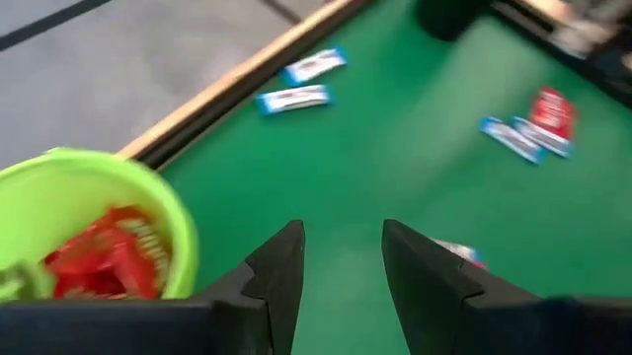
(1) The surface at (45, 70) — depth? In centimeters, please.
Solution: 130.3 centimeters.
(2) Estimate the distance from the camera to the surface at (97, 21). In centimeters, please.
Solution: 145.0 centimeters.
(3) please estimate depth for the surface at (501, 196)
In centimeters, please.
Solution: 42.0 centimeters.
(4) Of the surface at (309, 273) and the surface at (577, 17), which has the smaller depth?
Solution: The surface at (309, 273).
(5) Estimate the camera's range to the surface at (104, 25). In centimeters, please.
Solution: 144.7 centimeters.
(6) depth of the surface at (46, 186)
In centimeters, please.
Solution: 23.2 centimeters.
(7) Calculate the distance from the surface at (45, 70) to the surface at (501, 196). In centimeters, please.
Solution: 169.1 centimeters.
